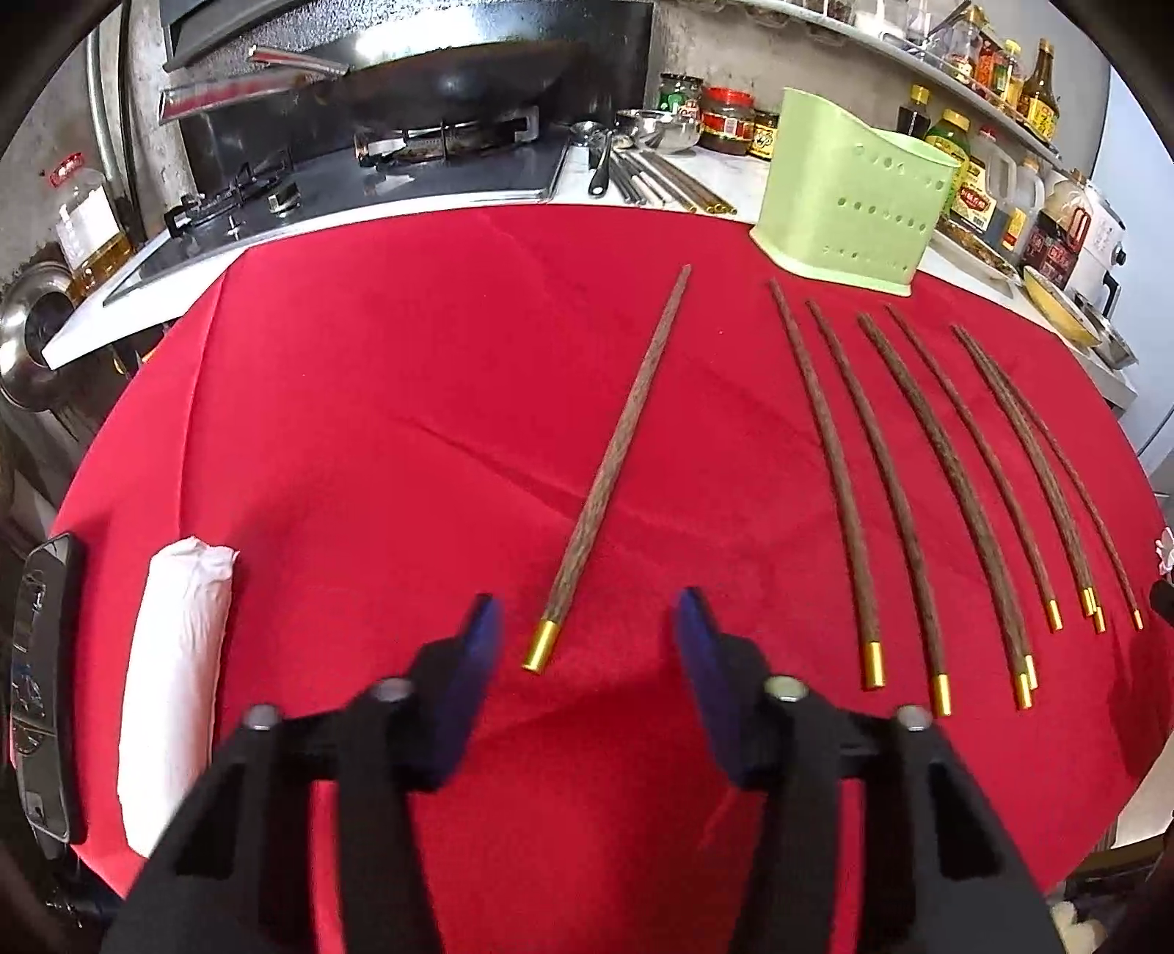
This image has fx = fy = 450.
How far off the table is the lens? 5.2 in
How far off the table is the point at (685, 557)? 0.0 in
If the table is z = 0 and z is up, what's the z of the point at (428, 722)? 2.0 in
